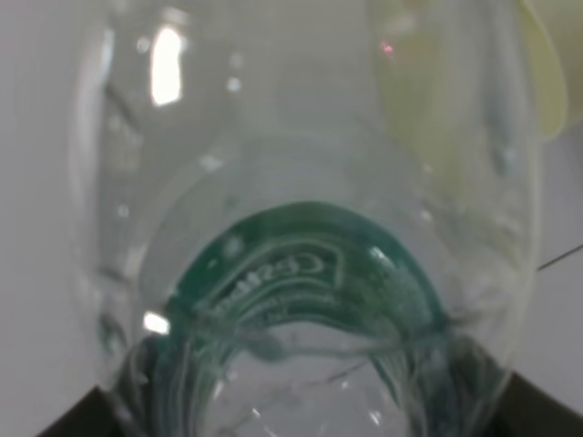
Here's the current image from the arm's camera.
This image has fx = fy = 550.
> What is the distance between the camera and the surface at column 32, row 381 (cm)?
31.8
